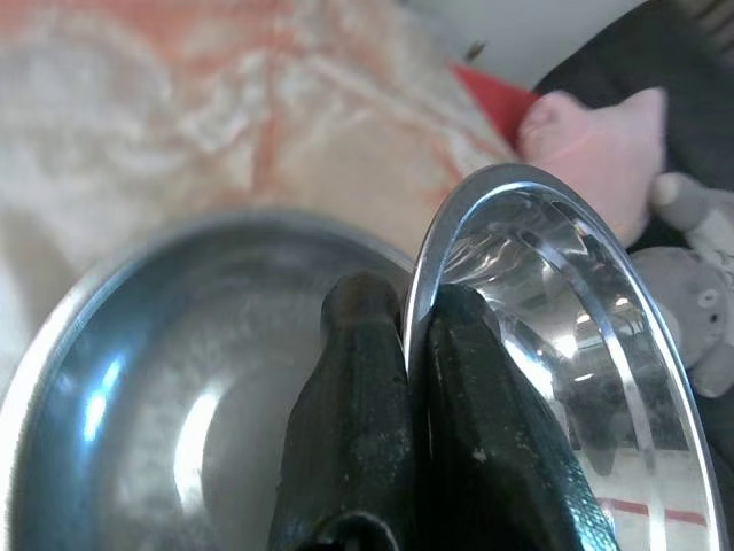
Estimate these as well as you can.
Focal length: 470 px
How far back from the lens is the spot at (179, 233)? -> 15.9 centimeters.
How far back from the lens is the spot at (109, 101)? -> 21.5 centimeters.
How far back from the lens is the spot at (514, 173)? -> 12.1 centimeters.
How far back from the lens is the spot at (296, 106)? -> 30.3 centimeters.
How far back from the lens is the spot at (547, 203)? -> 14.1 centimeters.
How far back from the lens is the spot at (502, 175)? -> 11.7 centimeters.
